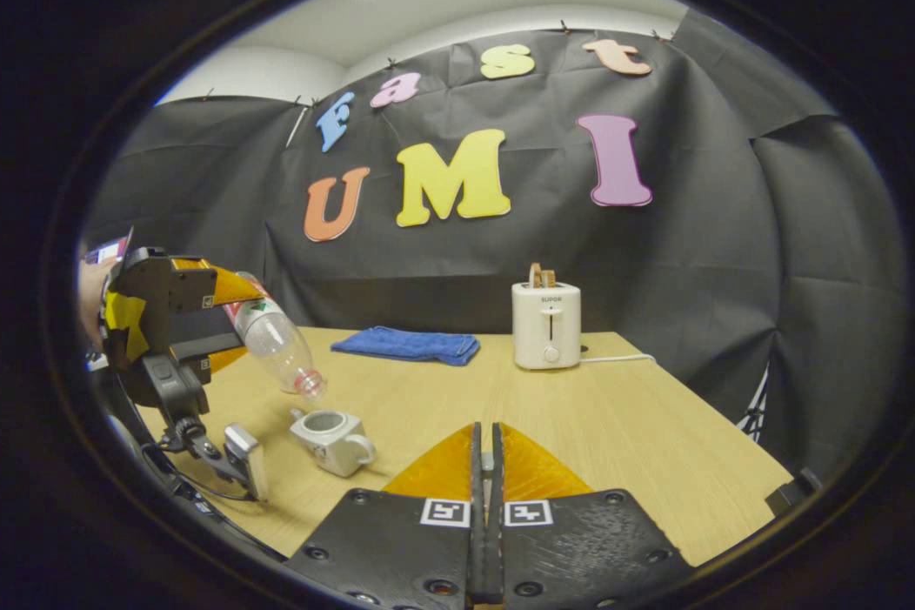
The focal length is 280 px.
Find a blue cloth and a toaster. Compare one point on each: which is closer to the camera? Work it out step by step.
Blue cloth: pixel (407, 344), depth ≈ 62.6 cm
Toaster: pixel (546, 324), depth ≈ 48.0 cm
Depths: 48.0 < 62.6
Closer: toaster
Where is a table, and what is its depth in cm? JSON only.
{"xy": [628, 418], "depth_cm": 29.4}
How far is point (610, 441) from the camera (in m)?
0.252
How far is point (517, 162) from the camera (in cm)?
66.2
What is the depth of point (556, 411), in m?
0.341
